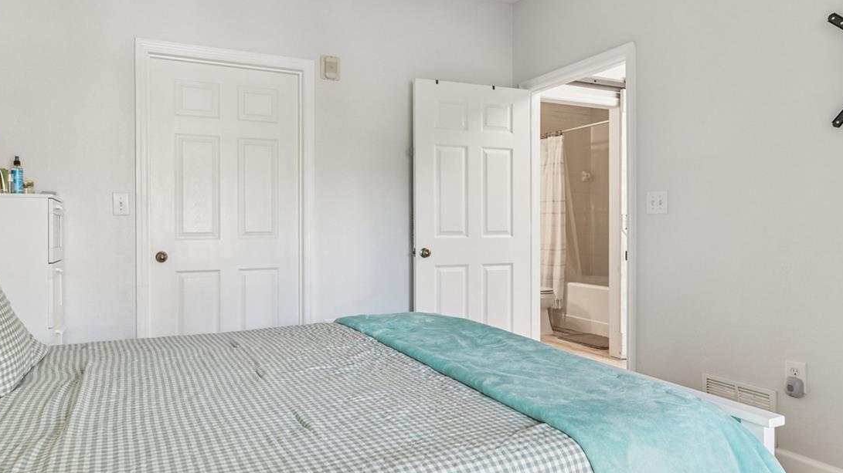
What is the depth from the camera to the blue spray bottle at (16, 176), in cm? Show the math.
Opposite edges: (15, 155), (18, 193)
Actual span across the view ≈ 18.2 cm
Span in pixels = √((18 - 15)² + (193 - 155)²) = 38 px
Focal length ≈ 520 px
Distance from the camera = focal length × actual span / span in pixels = 520 × 18.2 / 38 = 249.1 cm
